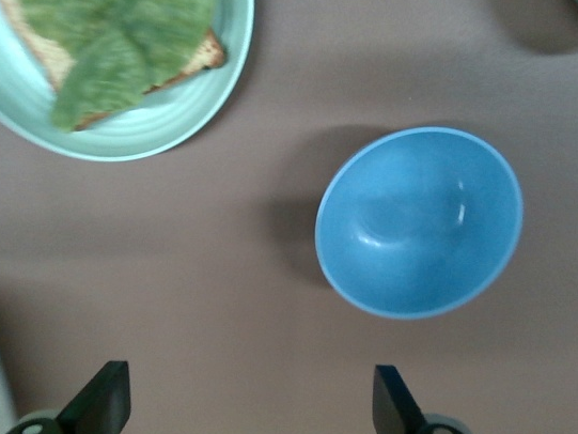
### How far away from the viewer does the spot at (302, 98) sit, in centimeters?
About 29.7 cm.

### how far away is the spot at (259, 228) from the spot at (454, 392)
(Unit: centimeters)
25.1 cm or so.

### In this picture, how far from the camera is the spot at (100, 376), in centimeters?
Maybe 13.2 cm.

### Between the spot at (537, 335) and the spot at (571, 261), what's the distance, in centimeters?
Roughly 7.5 cm.

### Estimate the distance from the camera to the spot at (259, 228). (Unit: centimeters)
Roughly 33.1 cm from the viewpoint.

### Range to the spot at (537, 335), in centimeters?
37.4 cm or so.

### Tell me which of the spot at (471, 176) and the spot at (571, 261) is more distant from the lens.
It would be the spot at (571, 261).

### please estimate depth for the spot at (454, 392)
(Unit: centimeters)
Close to 39.5 cm.

